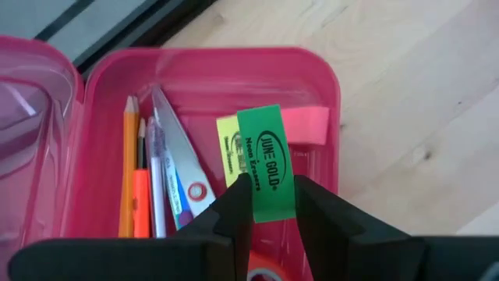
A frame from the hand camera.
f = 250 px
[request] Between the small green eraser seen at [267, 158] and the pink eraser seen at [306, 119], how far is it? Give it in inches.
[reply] roughly 1.6 inches
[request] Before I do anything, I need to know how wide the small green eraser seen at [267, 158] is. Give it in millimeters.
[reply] Something like 18 millimeters.
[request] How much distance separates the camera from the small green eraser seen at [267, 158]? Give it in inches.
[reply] It's about 4.1 inches away.
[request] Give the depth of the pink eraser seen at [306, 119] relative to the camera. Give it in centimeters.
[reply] Roughly 13.1 centimeters from the viewpoint.
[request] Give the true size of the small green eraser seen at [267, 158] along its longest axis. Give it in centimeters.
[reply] Approximately 4.6 centimeters.
